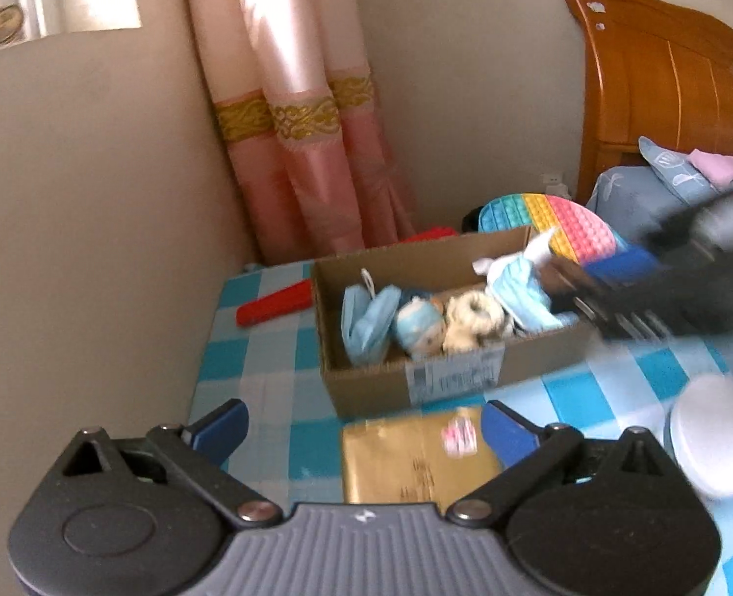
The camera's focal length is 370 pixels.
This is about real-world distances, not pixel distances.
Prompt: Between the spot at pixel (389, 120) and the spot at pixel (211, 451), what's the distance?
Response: 41.6 in or so.

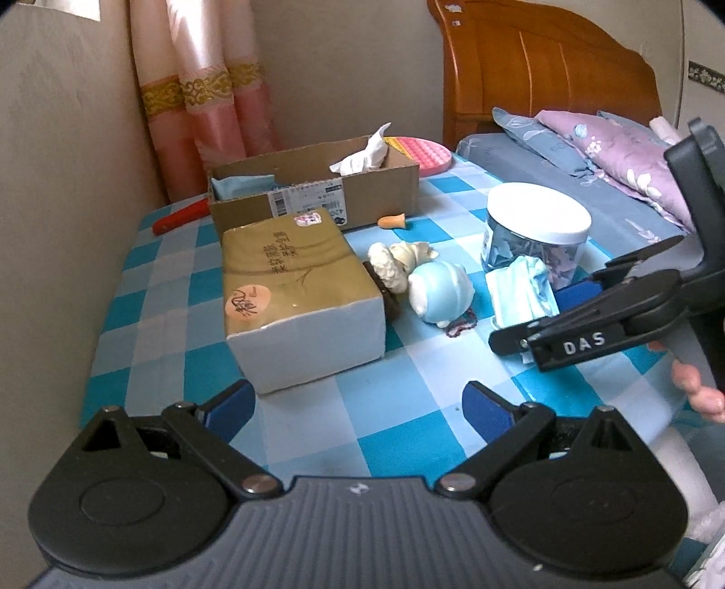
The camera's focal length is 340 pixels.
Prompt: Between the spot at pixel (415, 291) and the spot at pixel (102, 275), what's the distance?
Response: 13.3 in or so.

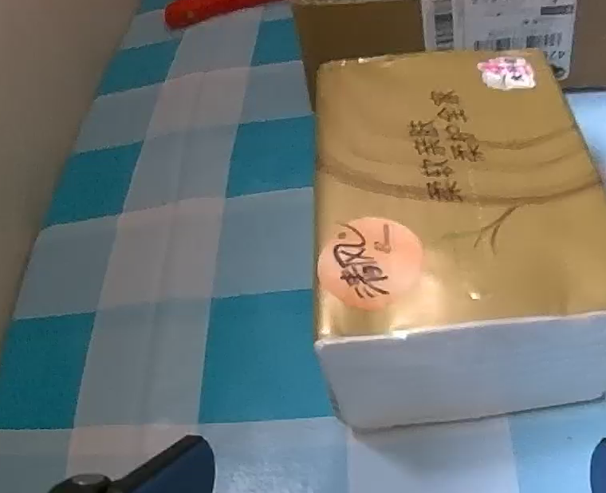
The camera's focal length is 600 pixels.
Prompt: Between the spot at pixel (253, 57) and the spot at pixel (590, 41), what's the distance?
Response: 7.9 in or so.

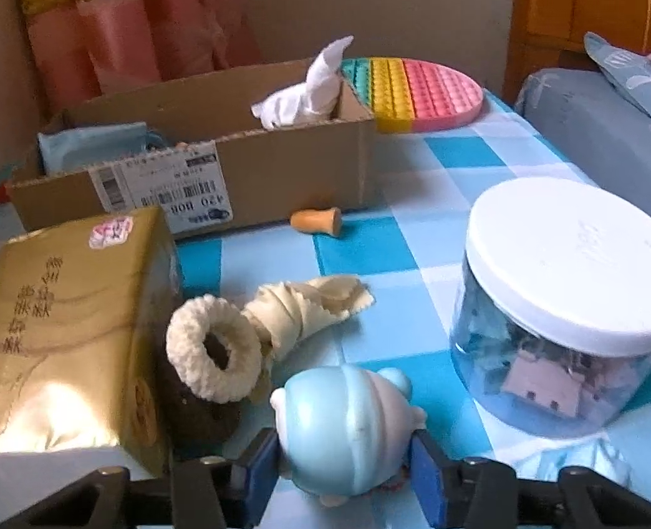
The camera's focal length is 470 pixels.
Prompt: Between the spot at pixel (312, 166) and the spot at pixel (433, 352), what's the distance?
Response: 5.1 in or so.

